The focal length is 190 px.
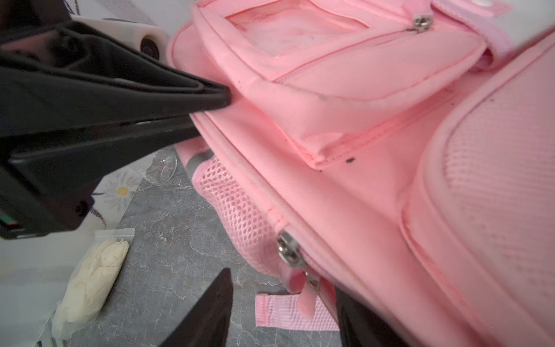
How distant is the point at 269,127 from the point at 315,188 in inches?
1.47

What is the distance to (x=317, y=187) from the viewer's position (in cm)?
7.9

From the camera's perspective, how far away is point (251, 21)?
0.502 feet

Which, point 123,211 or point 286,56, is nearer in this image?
point 286,56

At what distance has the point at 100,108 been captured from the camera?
0.066 metres

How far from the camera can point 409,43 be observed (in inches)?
4.05

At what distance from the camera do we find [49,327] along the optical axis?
0.381 m

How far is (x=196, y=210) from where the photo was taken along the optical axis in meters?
0.308

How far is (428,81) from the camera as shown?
0.093 meters

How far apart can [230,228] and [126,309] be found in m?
0.354

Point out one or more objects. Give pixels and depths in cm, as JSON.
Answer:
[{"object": "floppy backpack", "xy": [375, 135], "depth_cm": 9.2}]

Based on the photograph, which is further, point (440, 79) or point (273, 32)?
point (273, 32)

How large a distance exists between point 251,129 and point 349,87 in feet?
0.160

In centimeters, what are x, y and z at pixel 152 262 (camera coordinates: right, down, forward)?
(-20.7, 14.0, 31.6)

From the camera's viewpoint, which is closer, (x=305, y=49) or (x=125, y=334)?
(x=305, y=49)

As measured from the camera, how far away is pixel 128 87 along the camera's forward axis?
7.1 centimetres

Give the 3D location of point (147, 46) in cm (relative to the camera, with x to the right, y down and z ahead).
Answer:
(-10.4, -9.1, 15.4)

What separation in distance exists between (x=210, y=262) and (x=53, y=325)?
1.071ft
